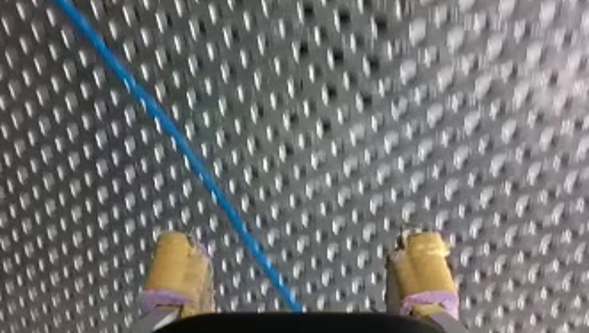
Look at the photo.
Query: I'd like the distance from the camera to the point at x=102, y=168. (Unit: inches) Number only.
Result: 14.0
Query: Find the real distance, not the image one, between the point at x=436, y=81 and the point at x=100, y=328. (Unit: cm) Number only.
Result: 31.0
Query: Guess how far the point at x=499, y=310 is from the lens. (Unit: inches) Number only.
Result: 13.1
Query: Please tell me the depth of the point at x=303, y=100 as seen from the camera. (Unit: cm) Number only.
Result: 30.8
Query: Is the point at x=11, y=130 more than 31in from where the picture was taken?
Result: No
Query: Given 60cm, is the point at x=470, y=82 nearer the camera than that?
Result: Yes
